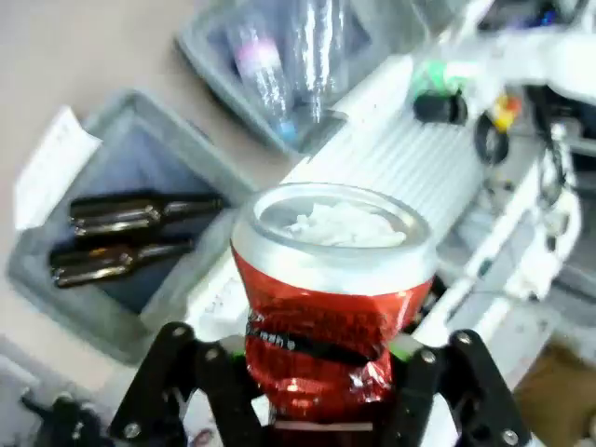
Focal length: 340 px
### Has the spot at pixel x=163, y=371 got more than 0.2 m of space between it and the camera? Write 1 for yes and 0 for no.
0

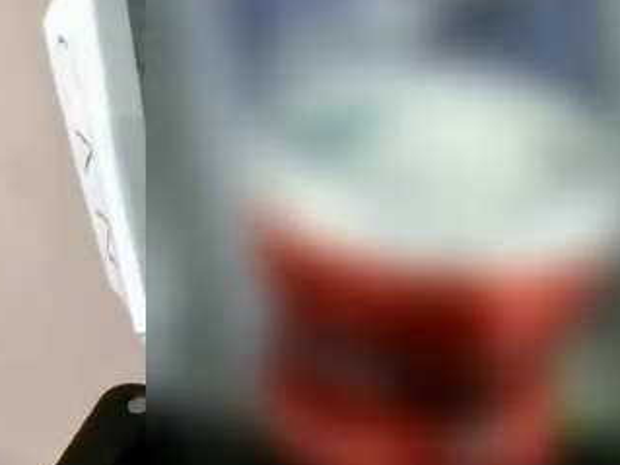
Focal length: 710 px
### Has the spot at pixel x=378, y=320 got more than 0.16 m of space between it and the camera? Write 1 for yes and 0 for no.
0

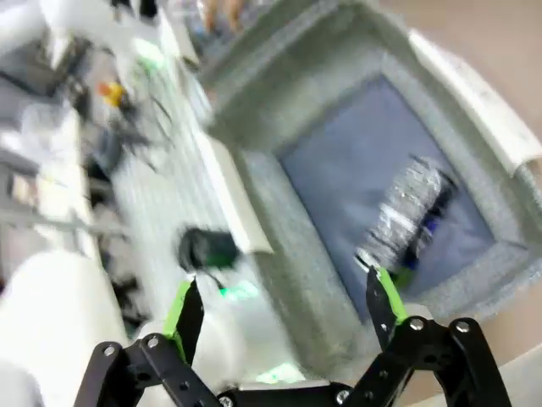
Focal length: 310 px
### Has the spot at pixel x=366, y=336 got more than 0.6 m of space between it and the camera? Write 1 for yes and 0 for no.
0

